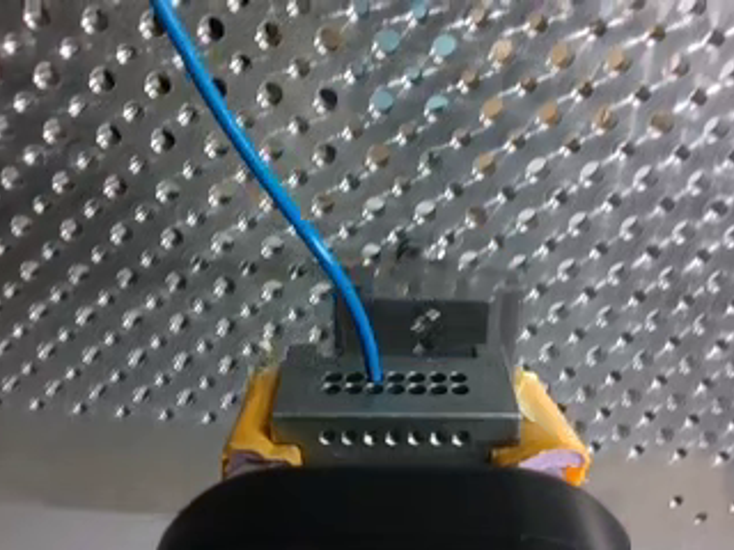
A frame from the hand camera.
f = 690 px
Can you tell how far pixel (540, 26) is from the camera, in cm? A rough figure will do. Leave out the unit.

24

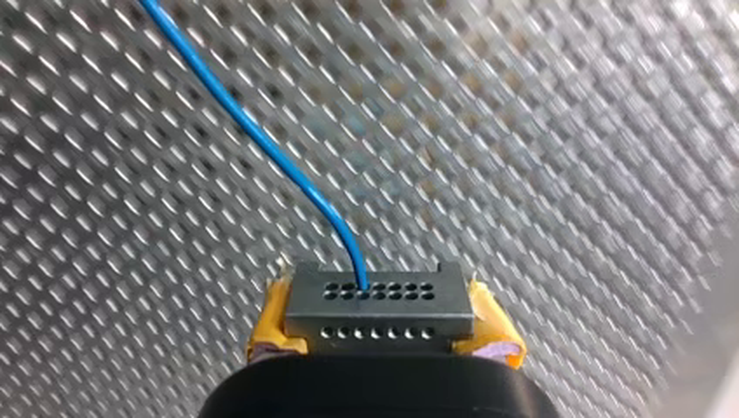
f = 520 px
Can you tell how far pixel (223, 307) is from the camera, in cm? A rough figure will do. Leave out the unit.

33

